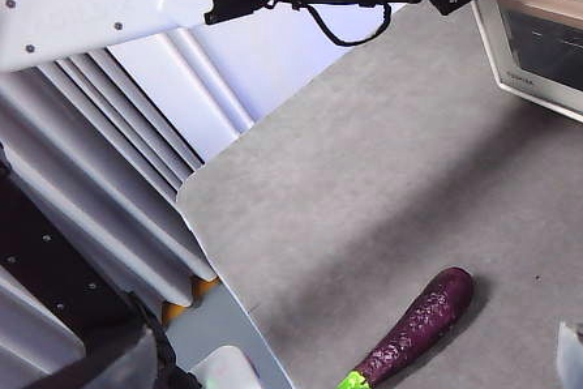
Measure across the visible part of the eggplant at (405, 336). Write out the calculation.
Real size ~ 3.7 cm
Opposite edges: (394, 326), (423, 352)
Apparent size = sqrt((423 - 394)**2 + (352 - 326)**2) = 39 px
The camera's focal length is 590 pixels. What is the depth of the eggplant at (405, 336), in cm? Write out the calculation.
Depth = focal length * real size / apparent size = 590 * 3.7 / 39 = 56.0 cm
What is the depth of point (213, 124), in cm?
160.2
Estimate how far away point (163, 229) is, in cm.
174.6
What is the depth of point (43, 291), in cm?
49.7
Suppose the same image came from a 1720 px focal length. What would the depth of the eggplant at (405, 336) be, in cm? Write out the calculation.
Depth = focal length * real size / apparent size = 1720 * 3.7 / 39 = 163.2 cm
